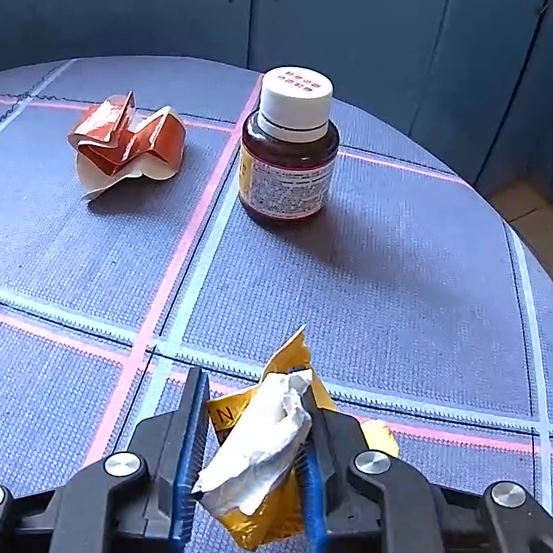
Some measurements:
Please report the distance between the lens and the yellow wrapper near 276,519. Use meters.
0.088
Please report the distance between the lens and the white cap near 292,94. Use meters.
0.168
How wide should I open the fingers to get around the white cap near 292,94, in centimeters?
2.9
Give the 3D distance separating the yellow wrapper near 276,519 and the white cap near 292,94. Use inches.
5.8
